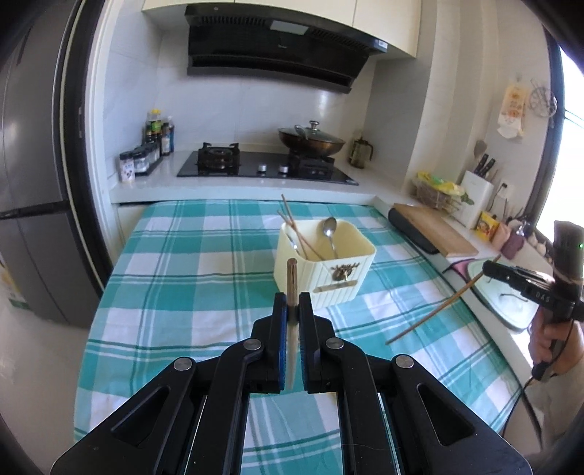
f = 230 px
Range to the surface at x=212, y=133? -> 1.084 m
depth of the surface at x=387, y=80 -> 0.958 m
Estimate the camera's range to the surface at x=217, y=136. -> 1.100 m
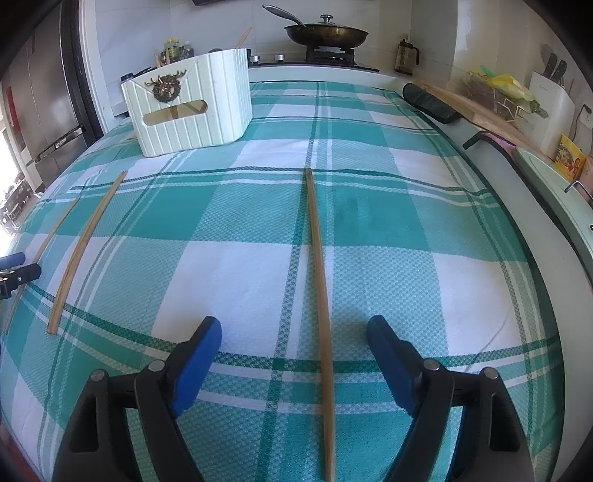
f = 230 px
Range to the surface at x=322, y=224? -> 0.164 m
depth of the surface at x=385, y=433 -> 0.079 m
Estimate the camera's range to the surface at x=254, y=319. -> 0.121 m
